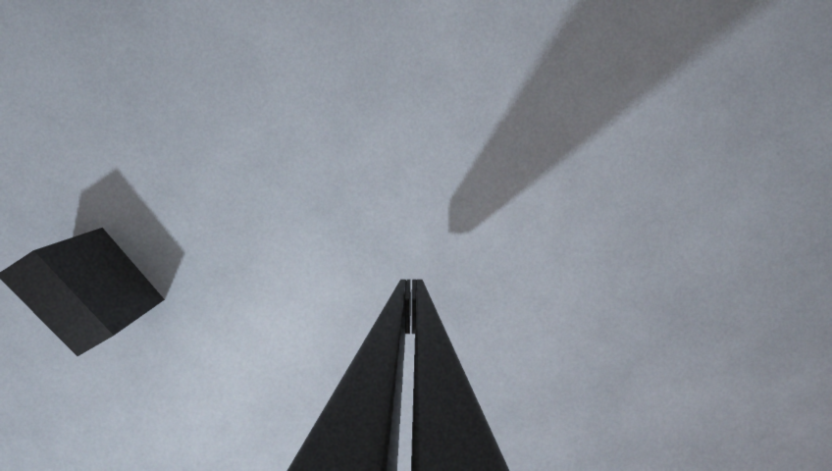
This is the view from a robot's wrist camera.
Input: If I wanted my jaws lined up with point 731,354, how far would I slide sideways? Answer in a sentence.
Output: Measured sideways from the fingers, the position of point 731,354 is 17.5 centimetres to the right.
Input: Based on the hand-eye camera, up or down to aim at point 47,438? Answer in a sentence.
Output: The gripper, to aim squarely at point 47,438, must move in the image down.
Input: Can you tell me the distance from the gripper's fingers to the block at 82,288? Answer in a sentence.
Output: The gap between the jaw tips and the block at 82,288 is about 14.1 centimetres.
Input: How far forward is point 731,354, measured from the fingertips along where the gripper points? Answer in a sentence.
Output: Ignoring sideways offset, point 731,354 is ahead of the fingertips along the gripper's axis by 3.3 centimetres.
